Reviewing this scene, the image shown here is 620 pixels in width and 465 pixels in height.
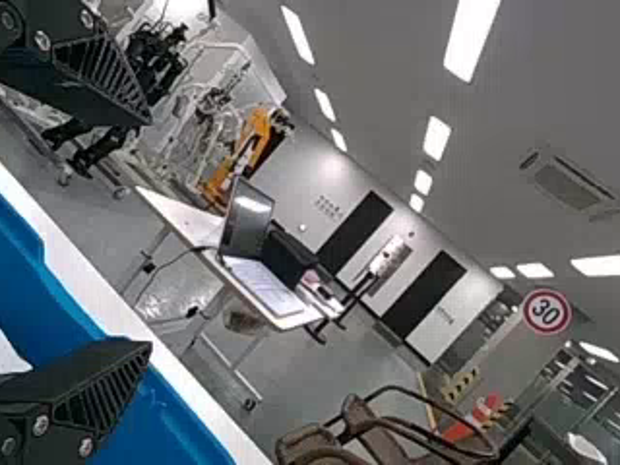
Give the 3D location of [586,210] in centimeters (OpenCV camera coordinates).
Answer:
(255.3, -20.8, 392.1)

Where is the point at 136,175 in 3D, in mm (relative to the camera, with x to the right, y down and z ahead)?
(-1778, -587, 4262)

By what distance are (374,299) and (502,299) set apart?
2626mm

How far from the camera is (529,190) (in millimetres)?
4561

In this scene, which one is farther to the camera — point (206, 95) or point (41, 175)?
point (206, 95)

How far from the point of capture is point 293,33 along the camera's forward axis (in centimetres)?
562.9

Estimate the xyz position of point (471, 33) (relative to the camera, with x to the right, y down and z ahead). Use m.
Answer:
(1.136, -1.399, 2.958)

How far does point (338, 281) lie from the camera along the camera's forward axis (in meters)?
8.408

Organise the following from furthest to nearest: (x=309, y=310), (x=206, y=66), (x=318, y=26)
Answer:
1. (x=206, y=66)
2. (x=318, y=26)
3. (x=309, y=310)

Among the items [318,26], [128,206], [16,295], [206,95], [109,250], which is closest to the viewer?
[16,295]

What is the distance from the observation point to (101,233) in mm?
2610

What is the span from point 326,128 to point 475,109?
4.532 meters

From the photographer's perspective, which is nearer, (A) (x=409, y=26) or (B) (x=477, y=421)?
(A) (x=409, y=26)

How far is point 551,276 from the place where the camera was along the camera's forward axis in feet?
20.871

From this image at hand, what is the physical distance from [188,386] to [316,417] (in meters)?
2.552

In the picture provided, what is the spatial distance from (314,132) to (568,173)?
5.505 m

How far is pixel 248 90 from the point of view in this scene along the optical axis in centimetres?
742.5

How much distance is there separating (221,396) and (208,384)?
3.45 inches

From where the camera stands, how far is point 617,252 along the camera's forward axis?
4.291 meters

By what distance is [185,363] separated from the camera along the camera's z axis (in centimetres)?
202.0

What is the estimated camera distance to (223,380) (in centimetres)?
216.8

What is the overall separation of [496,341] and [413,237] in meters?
2.462

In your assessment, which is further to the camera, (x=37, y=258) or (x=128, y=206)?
(x=128, y=206)
